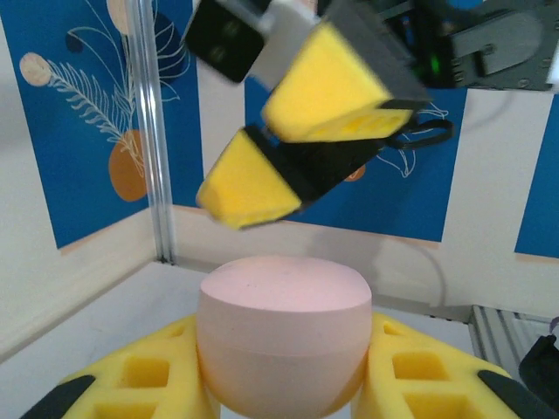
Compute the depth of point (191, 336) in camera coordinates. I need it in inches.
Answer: Around 3.0 in.
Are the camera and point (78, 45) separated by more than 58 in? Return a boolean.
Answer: false
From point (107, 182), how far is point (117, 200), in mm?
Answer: That's roughly 47 mm.
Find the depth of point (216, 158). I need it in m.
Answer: I'd say 0.788 m.
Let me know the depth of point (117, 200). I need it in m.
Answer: I'd say 0.750 m.
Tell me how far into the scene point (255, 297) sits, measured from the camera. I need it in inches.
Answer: Estimated at 2.6 in.
